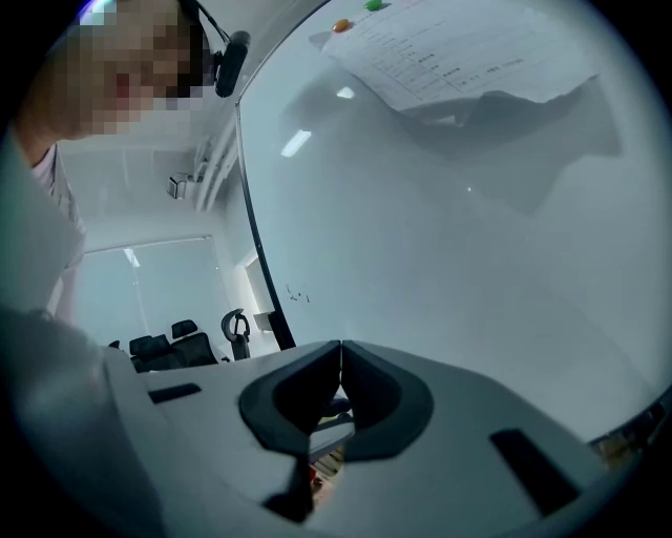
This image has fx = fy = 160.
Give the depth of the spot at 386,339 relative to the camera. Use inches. 5.7 inches
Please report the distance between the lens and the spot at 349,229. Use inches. 5.9 inches
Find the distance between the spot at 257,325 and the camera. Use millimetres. 2038 millimetres
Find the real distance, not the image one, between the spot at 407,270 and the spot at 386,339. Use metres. 0.073 metres
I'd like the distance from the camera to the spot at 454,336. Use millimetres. 108 millimetres
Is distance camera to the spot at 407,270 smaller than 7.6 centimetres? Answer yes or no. no
